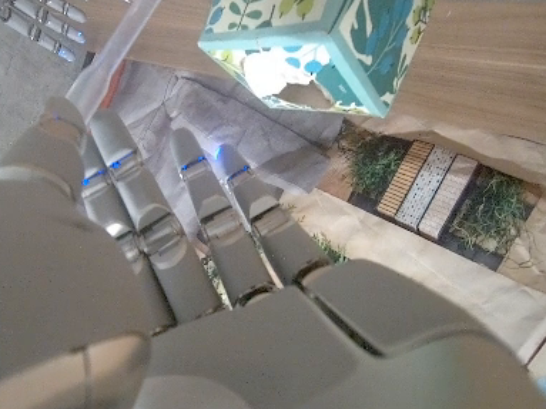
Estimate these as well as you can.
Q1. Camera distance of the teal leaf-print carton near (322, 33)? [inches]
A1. Around 8 inches.

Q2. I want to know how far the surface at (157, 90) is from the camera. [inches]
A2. Around 31 inches.

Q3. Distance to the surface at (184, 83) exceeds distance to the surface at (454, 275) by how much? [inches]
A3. Around 10 inches.

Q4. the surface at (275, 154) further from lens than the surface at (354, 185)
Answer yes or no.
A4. Yes.

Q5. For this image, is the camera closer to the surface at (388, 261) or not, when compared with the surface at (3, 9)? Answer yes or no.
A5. No.

